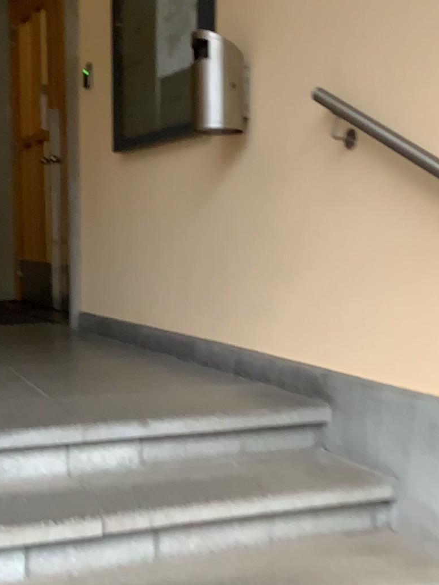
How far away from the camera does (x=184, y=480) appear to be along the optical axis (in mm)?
2329

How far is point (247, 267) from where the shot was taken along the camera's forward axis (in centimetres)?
315

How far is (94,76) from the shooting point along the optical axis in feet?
15.6

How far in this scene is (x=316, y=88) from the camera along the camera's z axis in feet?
9.00

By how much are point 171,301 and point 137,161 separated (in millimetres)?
780

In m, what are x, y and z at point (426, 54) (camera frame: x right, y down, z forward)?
(0.52, -0.60, 2.28)

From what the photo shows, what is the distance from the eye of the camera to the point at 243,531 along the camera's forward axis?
2.19 meters

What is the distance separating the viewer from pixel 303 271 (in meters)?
2.82

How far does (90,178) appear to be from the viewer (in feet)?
15.8

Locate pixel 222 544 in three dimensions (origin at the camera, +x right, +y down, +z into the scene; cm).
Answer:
(1, 61, 217)

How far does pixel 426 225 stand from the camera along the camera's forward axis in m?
2.29

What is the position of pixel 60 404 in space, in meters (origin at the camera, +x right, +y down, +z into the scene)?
(-0.47, 0.33, 2.68)

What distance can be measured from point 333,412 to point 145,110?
1932 millimetres

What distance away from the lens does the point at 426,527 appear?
7.40 feet
